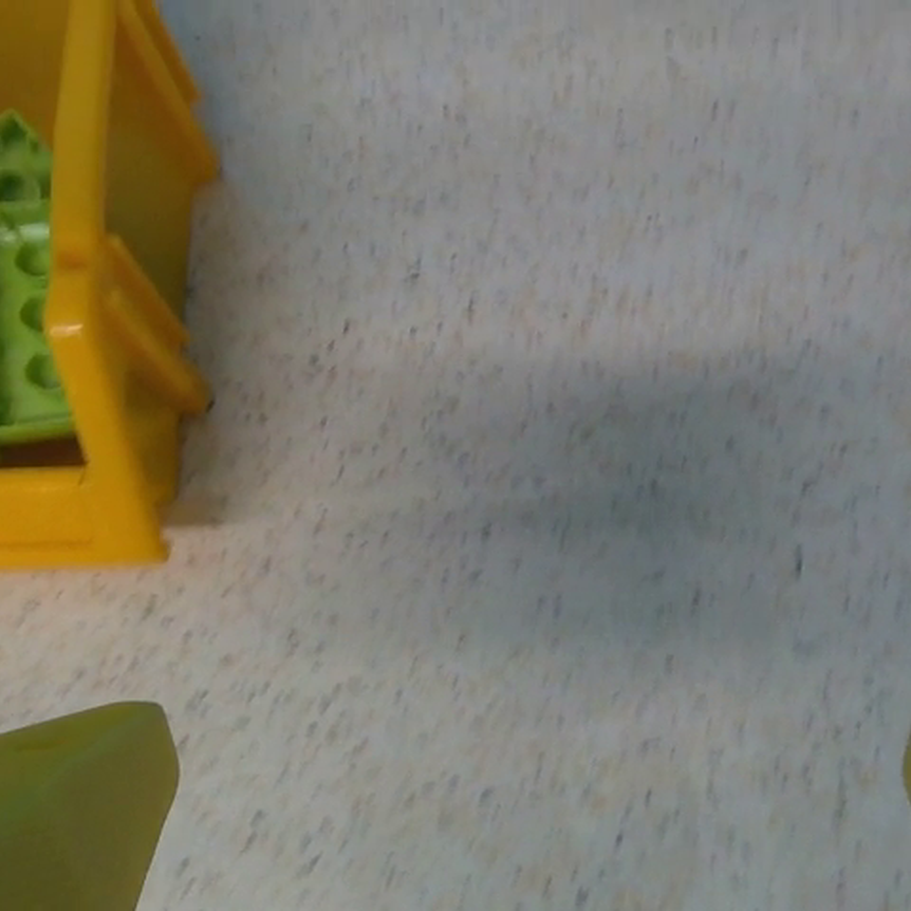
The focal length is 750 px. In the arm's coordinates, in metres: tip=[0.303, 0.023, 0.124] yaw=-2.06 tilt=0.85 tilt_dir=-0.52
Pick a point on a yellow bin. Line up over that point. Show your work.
Yellow bin: pixel (92, 71)
Spot straight below the gripper: (523, 753)
Offset right in the picture ≈ -0.106 m
Offset up in the picture ≈ 0.154 m
Picture right, in the arm's axes = (cos(yaw), sin(yaw)) = (cos(-2.06), sin(-2.06)) = (-0.470, -0.883)
Picture up, in the arm's axes = (-sin(yaw), cos(yaw)) = (0.883, -0.470)
Move = offset right × picture right + offset up × picture up = -0.106 × (-0.470, -0.883) + 0.154 × (0.883, -0.470) = (0.186, 0.021) m
Target = tip + move = (0.303, 0.023) + (0.186, 0.021) = (0.489, 0.044) m
Length of the move = √(0.186² + 0.021²) = 0.187 m
Already lined up (within 0.02 m)? 0.187 ≥ 0.02, so no
